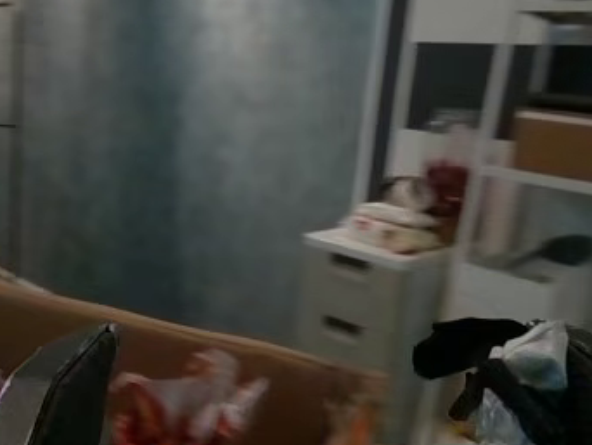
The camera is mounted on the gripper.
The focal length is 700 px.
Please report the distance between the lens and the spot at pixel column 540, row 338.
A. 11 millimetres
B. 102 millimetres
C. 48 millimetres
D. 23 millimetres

B. 102 millimetres

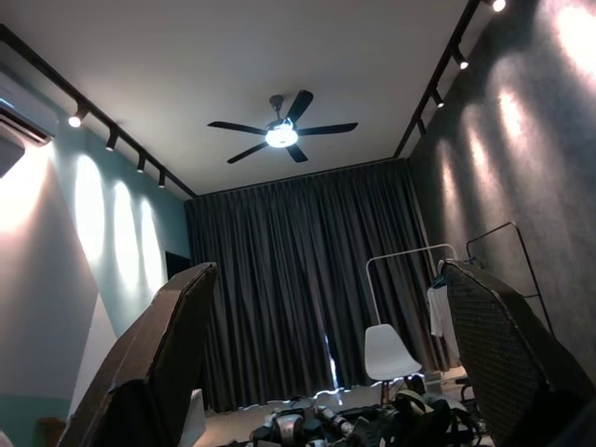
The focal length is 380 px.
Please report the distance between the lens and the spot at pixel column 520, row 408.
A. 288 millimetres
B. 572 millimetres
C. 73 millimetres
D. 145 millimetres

C. 73 millimetres

